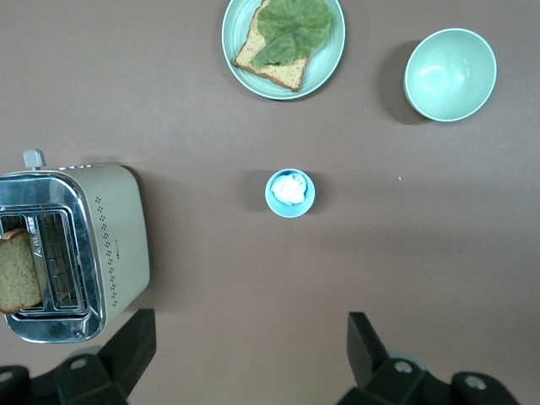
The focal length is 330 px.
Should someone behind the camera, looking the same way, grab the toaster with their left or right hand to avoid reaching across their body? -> Left.
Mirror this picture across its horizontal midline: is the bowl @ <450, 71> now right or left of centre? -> Right.
